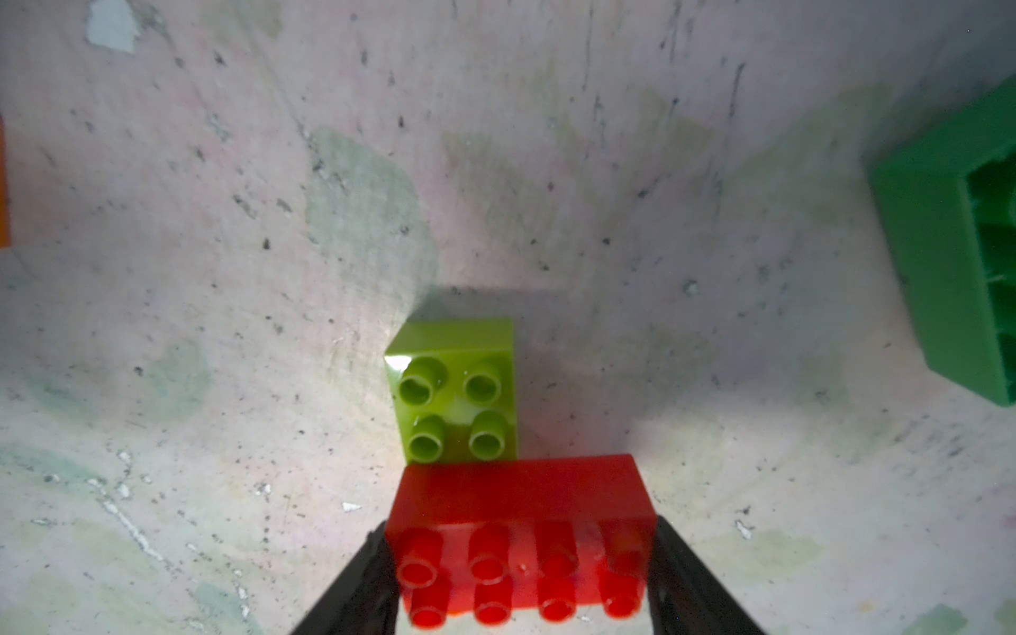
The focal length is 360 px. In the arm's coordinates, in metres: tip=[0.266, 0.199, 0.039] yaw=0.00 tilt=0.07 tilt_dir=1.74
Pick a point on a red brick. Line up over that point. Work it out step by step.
Red brick: at (522, 489)
Spot straight below the gripper: (515, 532)
Error right in the image ~ 0.002 m
Error up in the image ~ 0.018 m
Image right, in the arm's axes = (cos(yaw), sin(yaw)) = (cos(0.00), sin(0.00)) = (1.000, 0.000)
Image up, in the arm's axes = (-sin(yaw), cos(yaw)) = (0.000, 1.000)
Move = error right * image right + error up * image up = 0.002 * (1.000, 0.000) + 0.018 * (0.000, 1.000) = (0.002, 0.018) m
Target = tip + move = (0.266, 0.199) + (0.002, 0.018) = (0.268, 0.217) m
Length of the move = sqrt(0.002**2 + 0.018**2) = 0.018 m
Already lined up (within 0.02 m)? 0.018 < 0.02, so yes
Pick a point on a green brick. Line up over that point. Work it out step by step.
Green brick: at (935, 247)
Spot straight below the gripper: (515, 532)
Error right in the image ~ 0.097 m
Error up in the image ~ 0.068 m
Image right, in the arm's axes = (cos(yaw), sin(yaw)) = (cos(0.00), sin(0.00)) = (1.000, 0.000)
Image up, in the arm's axes = (-sin(yaw), cos(yaw)) = (0.000, 1.000)
Move = error right * image right + error up * image up = 0.097 * (1.000, 0.000) + 0.068 * (0.000, 1.000) = (0.097, 0.068) m
Target = tip + move = (0.266, 0.199) + (0.097, 0.068) = (0.363, 0.267) m
Length of the move = sqrt(0.097**2 + 0.068**2) = 0.118 m
Already lined up (within 0.02 m)? 0.118 >= 0.02, so no
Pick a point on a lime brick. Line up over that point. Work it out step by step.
Lime brick: at (456, 384)
Spot straight below the gripper: (515, 532)
Error right in the image ~ -0.014 m
Error up in the image ~ 0.039 m
Image right, in the arm's axes = (cos(yaw), sin(yaw)) = (cos(0.00), sin(0.00)) = (1.000, 0.000)
Image up, in the arm's axes = (-sin(yaw), cos(yaw)) = (0.000, 1.000)
Move = error right * image right + error up * image up = -0.014 * (1.000, 0.000) + 0.039 * (0.000, 1.000) = (-0.014, 0.039) m
Target = tip + move = (0.266, 0.199) + (-0.014, 0.039) = (0.252, 0.238) m
Length of the move = sqrt((-0.014)**2 + 0.039**2) = 0.041 m
Already lined up (within 0.02 m)? 0.041 >= 0.02, so no
